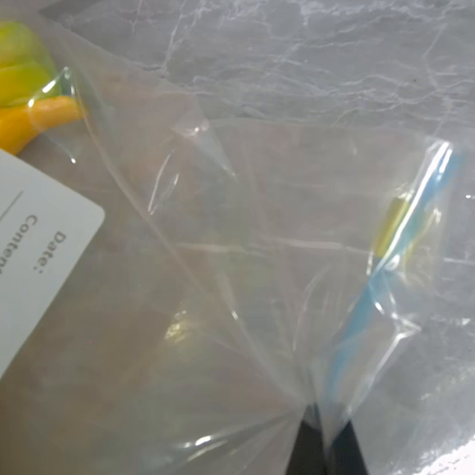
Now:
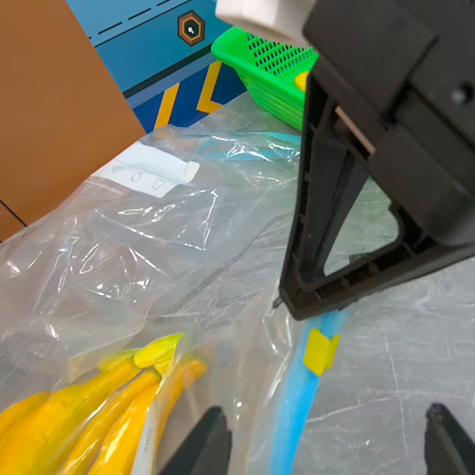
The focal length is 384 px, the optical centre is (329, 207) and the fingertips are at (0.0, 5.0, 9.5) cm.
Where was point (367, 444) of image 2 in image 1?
[464, 323]
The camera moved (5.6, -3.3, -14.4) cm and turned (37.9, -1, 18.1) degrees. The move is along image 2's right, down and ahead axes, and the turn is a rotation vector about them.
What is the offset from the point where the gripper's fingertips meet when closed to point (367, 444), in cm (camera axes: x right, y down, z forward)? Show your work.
In image 1: (464, 323)
Lens distortion: small
Corrected for the turn = (464, 323) rotated by (-37.9, 1, -18.1) degrees = (652, 642)
Disparity in x = 652 - 367 = 285 px
Pixels from centre = 652 - 329 = 323 px
Depth = (focal length × move right - pixels from centre × move ahead) / disparity = (384 × 5.6 - 323 × (-14.4)) / 285 = (2150.4 - (-4651.2)) / 285 = 6801.6 / 285 = 23.9 cm
Right of the camera ≈ 2.4 cm
Down from the camera ≈ 13.8 cm
From the fingertips = (right, down, depth) - fingertips = (2.4, 13.8, 23.9) - (0.0, 5.0, 9.5) = (2.4, 8.8, 14.4) cm
Between the fingers? no
